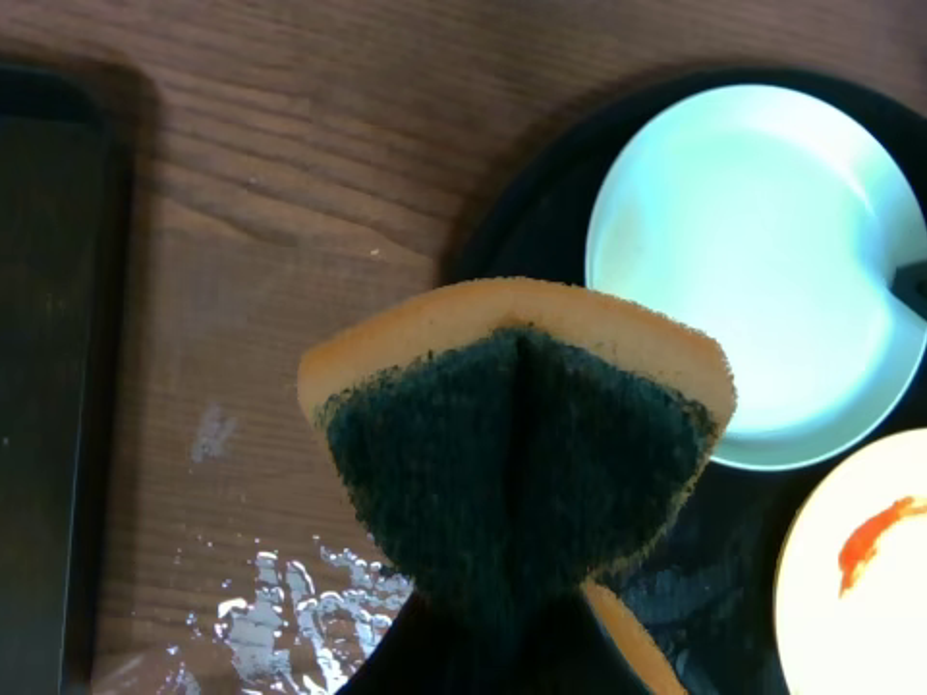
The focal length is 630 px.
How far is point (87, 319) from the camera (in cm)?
26.5
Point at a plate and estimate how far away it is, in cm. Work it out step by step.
Position in the image: (758, 228)
Opposite edges: (662, 115), (882, 417)
Size in pixels = sqrt((882 - 662)^2 + (417 - 115)^2) = 374 px
Physical size: about 18.8 cm
Distance = focal length * physical size / size in pixels = 630 * 18.8 / 374 = 31.7 cm
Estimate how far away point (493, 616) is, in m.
0.069
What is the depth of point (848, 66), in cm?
34.1
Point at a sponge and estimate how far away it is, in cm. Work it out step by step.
Position in the image: (518, 406)
Opposite edges: (375, 538), (642, 309)
Size in pixels = sqrt((642 - 375)^2 + (538 - 309)^2) = 352 px
Physical size: about 3.9 cm
Distance = focal length * physical size / size in pixels = 630 * 3.9 / 352 = 7.0 cm
